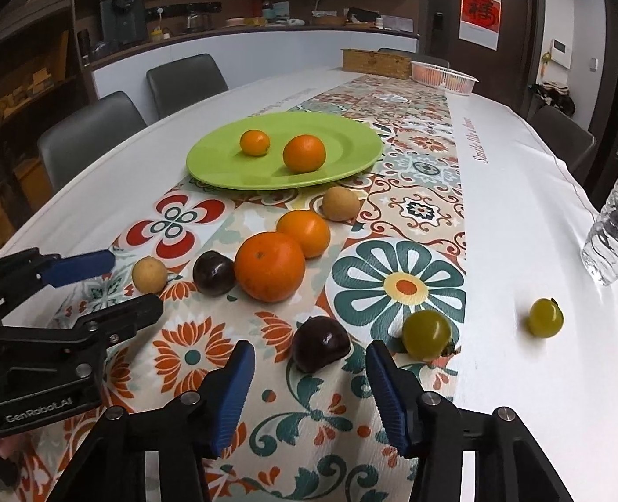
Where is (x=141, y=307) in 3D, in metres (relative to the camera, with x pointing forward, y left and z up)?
(0.121, 0.089, -0.028)

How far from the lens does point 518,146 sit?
1.319ft

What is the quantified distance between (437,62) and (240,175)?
1.261m

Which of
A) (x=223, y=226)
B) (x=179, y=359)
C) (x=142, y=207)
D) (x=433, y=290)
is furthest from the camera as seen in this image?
(x=142, y=207)

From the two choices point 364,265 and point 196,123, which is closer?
point 364,265

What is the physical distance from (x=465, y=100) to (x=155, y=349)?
37.87 inches

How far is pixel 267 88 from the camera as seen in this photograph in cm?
63.2

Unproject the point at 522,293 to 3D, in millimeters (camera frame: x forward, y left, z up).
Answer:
(158, -163, -28)

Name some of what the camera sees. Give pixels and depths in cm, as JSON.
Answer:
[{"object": "green plate", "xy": [350, 146], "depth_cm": 29.1}]

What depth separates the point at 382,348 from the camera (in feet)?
0.344

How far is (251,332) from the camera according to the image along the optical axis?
0.146 m

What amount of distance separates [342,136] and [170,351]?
0.294 meters

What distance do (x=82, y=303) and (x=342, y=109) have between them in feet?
1.584

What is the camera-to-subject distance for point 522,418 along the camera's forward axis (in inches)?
3.77

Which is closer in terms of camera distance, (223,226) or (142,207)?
(223,226)

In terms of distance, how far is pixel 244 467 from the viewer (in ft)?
0.304

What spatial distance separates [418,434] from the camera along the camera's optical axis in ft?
0.195

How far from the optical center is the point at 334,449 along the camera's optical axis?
9.9 cm
